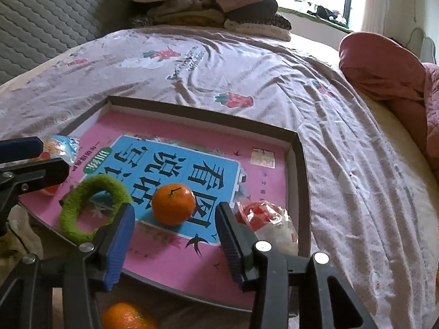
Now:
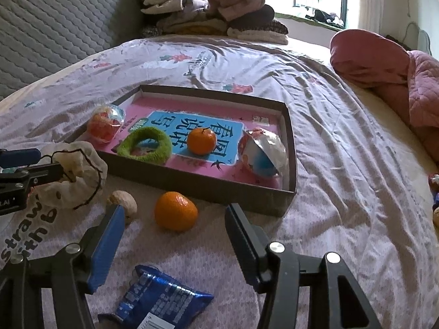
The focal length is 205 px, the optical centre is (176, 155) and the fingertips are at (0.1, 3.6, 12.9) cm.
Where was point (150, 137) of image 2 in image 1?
[106, 190]
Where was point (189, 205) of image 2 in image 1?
[142, 327]
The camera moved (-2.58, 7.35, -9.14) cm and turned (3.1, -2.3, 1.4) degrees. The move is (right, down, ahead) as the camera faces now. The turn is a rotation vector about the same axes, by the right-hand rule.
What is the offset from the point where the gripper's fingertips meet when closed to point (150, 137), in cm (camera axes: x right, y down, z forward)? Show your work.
In image 1: (106, 190)
Lens distortion: small
Without the rotation = (106, 190) rotated by (-3.1, 2.3, -1.4) degrees = (115, 203)
Parallax in y = 203 - 137 = 66 px
Pixels from centre = 203 - 155 = 48 px
Depth = (focal length × move down - pixels from centre × move ahead) / parallax = (205 × 7.35 - 48 × (-9.14)) / 66 = (1506.75 - (-438.72)) / 66 = 1945.47 / 66 = 29.5 cm
Right of the camera = (x - centre x) × depth / focal length = (150 - 176) × 29.5 / 205 = -3.7 cm
Down from the camera = (y - centre y) × depth / focal length = (137 - 155) × 29.5 / 205 = -2.6 cm
Offset = (right, down, depth) - fingertips = (-3.7, -2.6, 29.5) - (0.1, 3.6, 12.9) = (-3.8, -6.2, 16.6) cm
Would closing now pinch that exact spot? no
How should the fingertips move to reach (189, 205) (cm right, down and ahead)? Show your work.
In image 1: (142, 327)
Lens distortion: too large to triangulate
Depth ≈ 17.7 cm
Right of the camera ≈ 1.1 cm
Down from the camera ≈ 4.5 cm
Offset = (right, down, depth) - fingertips = (1.1, 4.5, 17.7) - (0.1, 3.6, 12.9) = (1.0, 0.9, 4.8) cm
Would closing now pinch that exact spot? no
